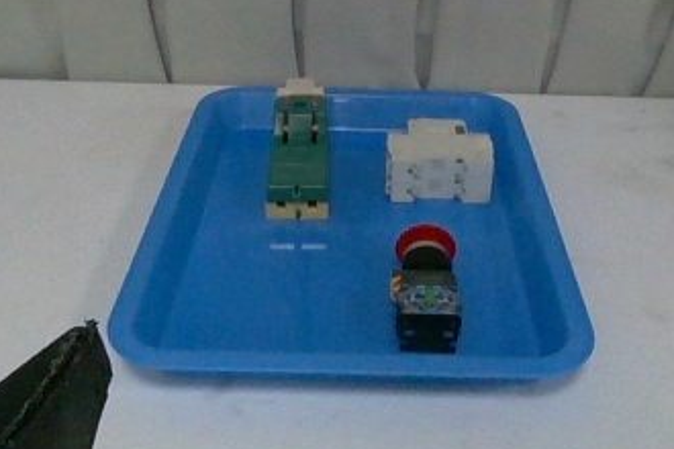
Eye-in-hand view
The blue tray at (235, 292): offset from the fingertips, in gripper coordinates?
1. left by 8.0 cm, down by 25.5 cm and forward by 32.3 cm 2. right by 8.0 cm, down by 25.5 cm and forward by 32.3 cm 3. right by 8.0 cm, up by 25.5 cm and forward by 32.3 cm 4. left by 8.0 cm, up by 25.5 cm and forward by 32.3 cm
1.
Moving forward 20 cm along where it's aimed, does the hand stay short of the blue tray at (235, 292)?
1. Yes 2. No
1.
